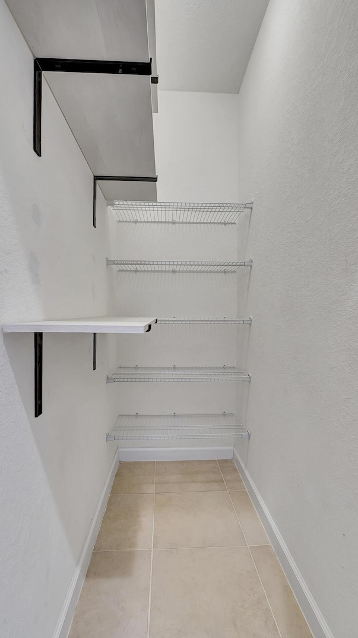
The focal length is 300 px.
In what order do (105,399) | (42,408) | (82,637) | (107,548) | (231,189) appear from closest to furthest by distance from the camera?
(42,408)
(82,637)
(107,548)
(105,399)
(231,189)

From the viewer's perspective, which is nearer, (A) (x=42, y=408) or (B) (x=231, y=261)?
(A) (x=42, y=408)

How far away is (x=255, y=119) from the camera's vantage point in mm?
1755

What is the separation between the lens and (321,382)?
3.45 ft

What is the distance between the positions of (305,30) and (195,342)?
5.71 feet

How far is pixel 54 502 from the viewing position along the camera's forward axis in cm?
99

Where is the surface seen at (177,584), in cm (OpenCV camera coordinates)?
(-1, 110, 130)

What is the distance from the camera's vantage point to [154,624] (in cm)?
114

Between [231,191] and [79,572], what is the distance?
90.4 inches

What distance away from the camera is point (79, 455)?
50.2 inches

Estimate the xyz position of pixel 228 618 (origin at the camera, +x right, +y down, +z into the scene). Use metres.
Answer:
(0.19, 1.11, 1.17)

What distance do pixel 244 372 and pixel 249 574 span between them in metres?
1.01

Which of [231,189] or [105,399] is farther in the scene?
[231,189]

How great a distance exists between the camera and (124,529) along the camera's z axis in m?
1.59

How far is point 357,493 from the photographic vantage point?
2.81ft

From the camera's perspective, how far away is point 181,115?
2.17 m

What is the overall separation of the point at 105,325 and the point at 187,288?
149cm

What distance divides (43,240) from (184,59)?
5.73ft

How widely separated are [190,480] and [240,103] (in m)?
2.61

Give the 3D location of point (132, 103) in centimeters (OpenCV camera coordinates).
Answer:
(-14, -66, 91)

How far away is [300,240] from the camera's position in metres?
1.20

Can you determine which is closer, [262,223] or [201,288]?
[262,223]

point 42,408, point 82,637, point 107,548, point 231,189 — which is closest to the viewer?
point 42,408
